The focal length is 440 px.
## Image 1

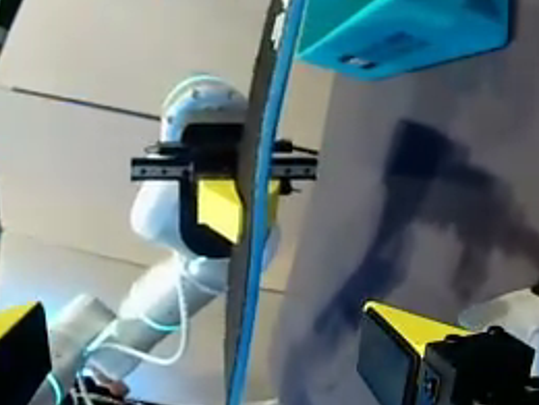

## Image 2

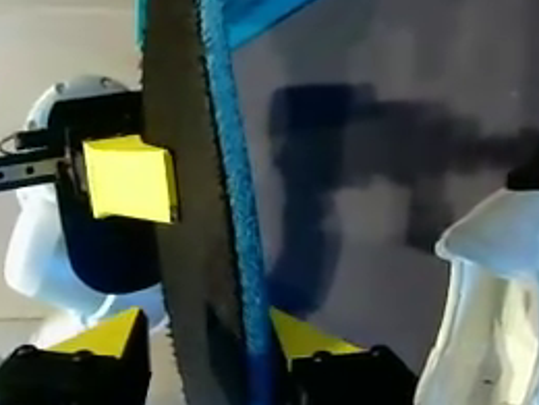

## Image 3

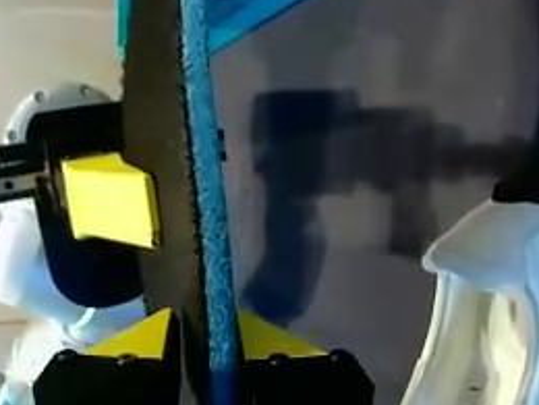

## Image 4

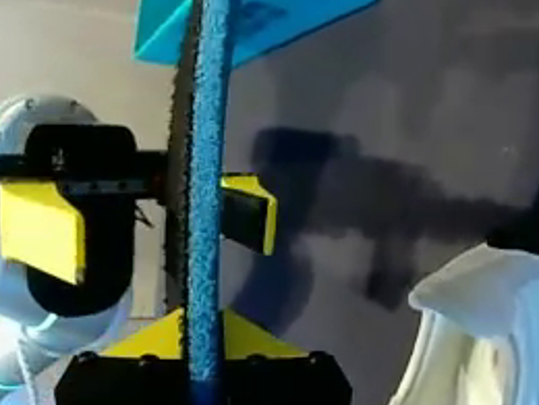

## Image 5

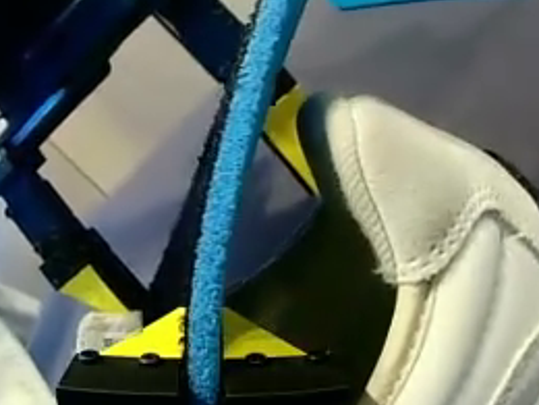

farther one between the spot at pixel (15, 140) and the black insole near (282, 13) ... The spot at pixel (15, 140).
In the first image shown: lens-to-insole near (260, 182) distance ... 176 millimetres.
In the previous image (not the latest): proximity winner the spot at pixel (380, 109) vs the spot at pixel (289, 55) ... The spot at pixel (380, 109).
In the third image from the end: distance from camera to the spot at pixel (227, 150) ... 621 millimetres.
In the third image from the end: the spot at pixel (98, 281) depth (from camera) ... 225 millimetres.
